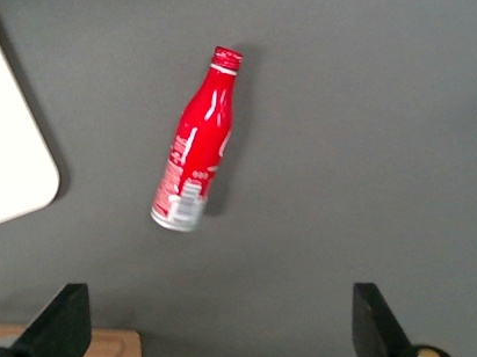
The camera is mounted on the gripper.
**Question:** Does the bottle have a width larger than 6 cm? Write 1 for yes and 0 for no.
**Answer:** 0

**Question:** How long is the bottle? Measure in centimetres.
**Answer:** Roughly 17.6 cm

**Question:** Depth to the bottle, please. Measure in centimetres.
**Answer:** Roughly 40.8 cm

